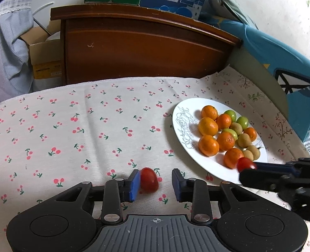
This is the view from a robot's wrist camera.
depth at the cherry-print cloth at <91, 125> = 0.22 m
closer one (the dark wooden headboard at <140, 53>, the red tomato at <149, 182>) = the red tomato
the surface at <155, 77> depth from viewpoint = 0.40 m
the white plate at <181, 121> range from camera = 0.25 m
distance camera to the surface at <65, 116> = 0.22 m
the surface at <61, 177> camera range = 0.15 m
range the surface at <155, 77> to the red tomato at <149, 182> = 0.31 m
